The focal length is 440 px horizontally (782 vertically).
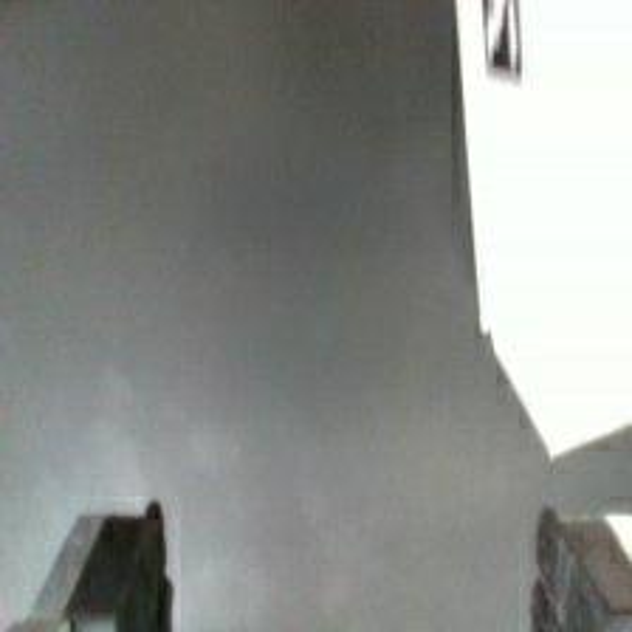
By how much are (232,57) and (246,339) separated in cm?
4.6

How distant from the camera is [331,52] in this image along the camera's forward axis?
122 mm

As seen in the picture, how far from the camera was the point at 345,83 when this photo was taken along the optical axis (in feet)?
0.41

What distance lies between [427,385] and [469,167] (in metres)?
0.04

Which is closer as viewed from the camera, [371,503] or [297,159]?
[297,159]

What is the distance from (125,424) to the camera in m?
0.14

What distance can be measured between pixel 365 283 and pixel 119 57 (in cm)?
7.7

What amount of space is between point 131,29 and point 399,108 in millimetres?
73

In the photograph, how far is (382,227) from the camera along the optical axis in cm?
13.1

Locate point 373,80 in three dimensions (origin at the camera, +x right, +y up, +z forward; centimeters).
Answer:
(1.5, 3.6, 12.4)

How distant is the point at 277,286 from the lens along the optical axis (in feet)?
0.44

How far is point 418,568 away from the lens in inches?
6.09

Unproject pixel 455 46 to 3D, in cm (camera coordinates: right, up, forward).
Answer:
(3.7, 4.1, 12.2)

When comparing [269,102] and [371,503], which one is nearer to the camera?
[269,102]

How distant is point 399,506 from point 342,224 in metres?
0.06

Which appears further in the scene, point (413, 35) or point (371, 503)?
point (371, 503)

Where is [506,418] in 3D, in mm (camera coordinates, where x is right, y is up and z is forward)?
(60, -20, 145)

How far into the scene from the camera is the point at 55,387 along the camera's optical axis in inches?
5.42

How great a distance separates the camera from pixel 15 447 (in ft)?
0.47

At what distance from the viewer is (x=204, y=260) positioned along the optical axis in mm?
131

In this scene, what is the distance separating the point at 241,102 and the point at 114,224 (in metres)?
0.04
